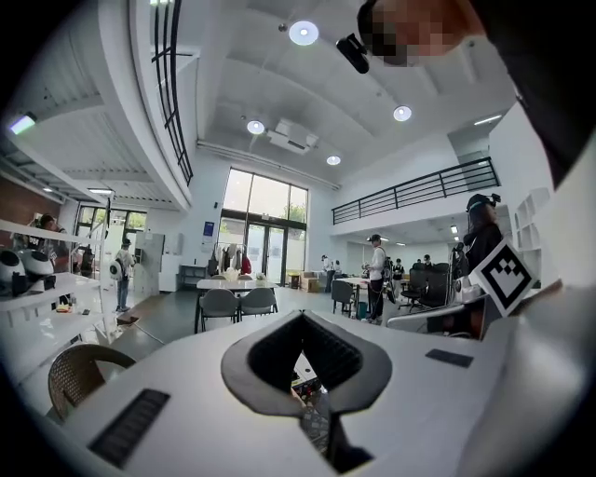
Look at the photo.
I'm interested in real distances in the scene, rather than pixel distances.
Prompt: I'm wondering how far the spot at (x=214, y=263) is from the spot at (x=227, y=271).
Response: About 0.50 m

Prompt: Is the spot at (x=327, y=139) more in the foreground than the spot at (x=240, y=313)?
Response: No

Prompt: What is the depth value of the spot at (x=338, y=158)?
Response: About 4.83 m

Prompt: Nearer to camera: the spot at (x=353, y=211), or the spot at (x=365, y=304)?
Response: The spot at (x=365, y=304)

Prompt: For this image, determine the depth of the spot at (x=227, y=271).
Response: About 4.13 m

